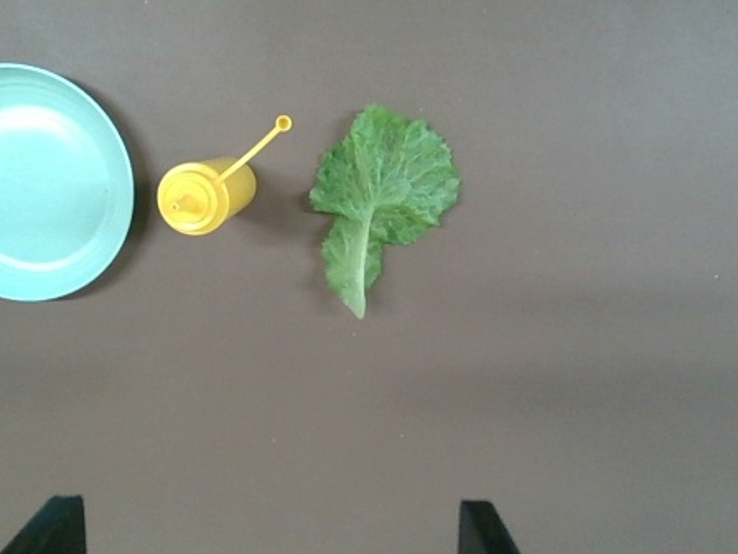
Input: Between the spot at [86, 424] and the spot at [439, 294], how far is it?
1: 3 inches 2: 7 inches 3: 14 inches
Output: 3
Input: what depth is the spot at [167, 302] at
1: 91 inches 2: 45 inches 3: 22 inches 4: 11 inches
Output: 3
Input: how about the spot at [732, 79], is it farther than 50 inches from the camera
1: No 2: Yes
Output: 1
Input: Depth of the spot at [74, 132] from the viewer?
1: 21 inches 2: 93 inches 3: 44 inches
Output: 1
Input: What's the distance from my viewpoint to the spot at [679, 269]?
1: 6 inches 2: 44 inches 3: 12 inches 4: 23 inches
Output: 4
Input: From this vantage point, how far off is the spot at [86, 424]?
1: 23 inches 2: 14 inches
Output: 1
